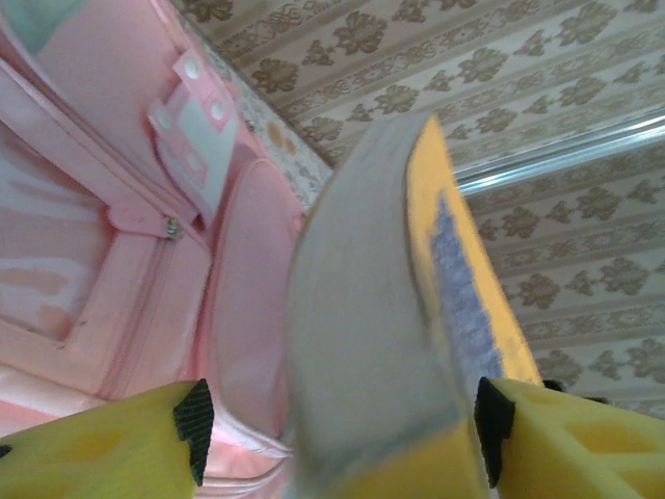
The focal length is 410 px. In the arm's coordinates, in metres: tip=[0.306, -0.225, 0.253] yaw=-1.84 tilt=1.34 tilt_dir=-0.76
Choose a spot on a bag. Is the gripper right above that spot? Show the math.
Bag: pixel (151, 217)
Going straight down, the gripper lands at: (29, 438)
Error right in the picture: about 0.016 m
Error up in the picture: about 0.108 m
Picture right, in the arm's axes = (cos(yaw), sin(yaw)) = (cos(-1.84), sin(-1.84)) = (-0.266, -0.964)
Picture up, in the arm's axes = (-sin(yaw), cos(yaw)) = (0.964, -0.266)
Move = error right * picture right + error up * picture up = 0.016 * (-0.266, -0.964) + 0.108 * (0.964, -0.266) = (0.100, -0.044) m
Target = tip + move = (0.306, -0.225) + (0.100, -0.044) = (0.406, -0.269) m
Distance to move = sqrt(0.100^2 + (-0.044)^2) = 0.109 m
Lined up (within 0.02 m)? 0.109 >= 0.02, so no
